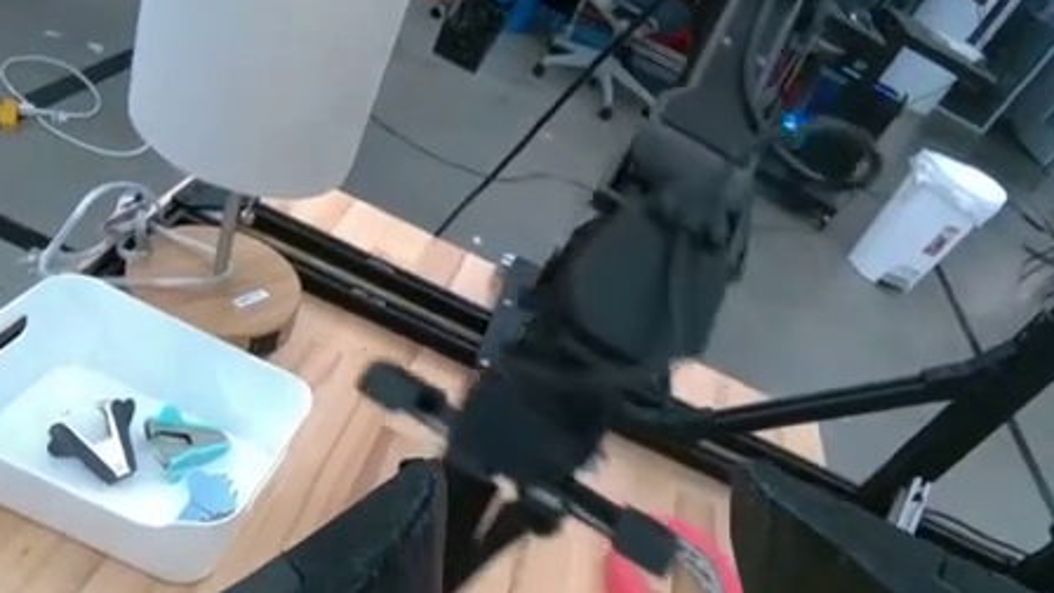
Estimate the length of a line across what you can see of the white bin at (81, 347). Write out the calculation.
True size ≈ 15.3 cm
Edge pixels: (47, 525), (152, 309)
Size in the image = √((152 − 47)² + (525 − 309)²) = 240 px
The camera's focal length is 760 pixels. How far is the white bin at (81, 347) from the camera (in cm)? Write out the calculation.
Distance = focal length × true size ÷ size in the image = 760 × 15.3 ÷ 240 = 48.5 cm
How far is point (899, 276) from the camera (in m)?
3.69
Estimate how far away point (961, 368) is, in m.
0.66
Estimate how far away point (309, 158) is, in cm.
51.8
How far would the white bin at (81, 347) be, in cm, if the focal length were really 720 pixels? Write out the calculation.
Distance = focal length × true size ÷ size in the image = 720 × 15.3 ÷ 240 = 45.9 cm
